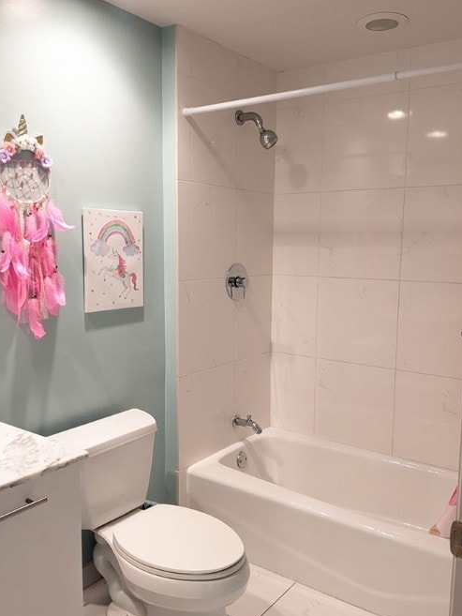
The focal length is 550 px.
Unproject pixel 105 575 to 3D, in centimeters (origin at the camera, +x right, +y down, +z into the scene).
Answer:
(-48, 103, 212)

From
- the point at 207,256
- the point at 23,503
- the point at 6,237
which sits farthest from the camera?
the point at 207,256

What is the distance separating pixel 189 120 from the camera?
7.82 ft

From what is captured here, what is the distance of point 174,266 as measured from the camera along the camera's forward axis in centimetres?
240

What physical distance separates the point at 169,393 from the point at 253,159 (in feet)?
4.07

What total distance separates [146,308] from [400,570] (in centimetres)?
144

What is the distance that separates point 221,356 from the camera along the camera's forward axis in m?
2.68

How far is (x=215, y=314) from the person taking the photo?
8.58 ft

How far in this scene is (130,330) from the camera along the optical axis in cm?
232

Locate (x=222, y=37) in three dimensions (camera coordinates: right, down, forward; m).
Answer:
(-0.04, -1.18, 2.41)

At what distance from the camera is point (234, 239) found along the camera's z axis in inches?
106

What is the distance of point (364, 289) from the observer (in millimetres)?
2708

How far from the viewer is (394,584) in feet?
6.66

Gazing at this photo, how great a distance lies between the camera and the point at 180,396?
8.12ft

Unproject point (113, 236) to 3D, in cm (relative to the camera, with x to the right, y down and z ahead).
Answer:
(-46, -28, 219)

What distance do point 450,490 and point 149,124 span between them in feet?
6.88

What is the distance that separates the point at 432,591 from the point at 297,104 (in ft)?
7.51

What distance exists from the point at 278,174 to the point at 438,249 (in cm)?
95

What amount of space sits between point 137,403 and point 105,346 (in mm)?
325

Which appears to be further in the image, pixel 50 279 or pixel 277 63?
pixel 277 63

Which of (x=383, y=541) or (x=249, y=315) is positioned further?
(x=249, y=315)

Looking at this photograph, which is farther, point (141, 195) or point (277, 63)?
point (277, 63)

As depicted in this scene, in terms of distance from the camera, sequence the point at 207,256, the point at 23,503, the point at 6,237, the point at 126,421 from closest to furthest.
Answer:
the point at 23,503
the point at 6,237
the point at 126,421
the point at 207,256
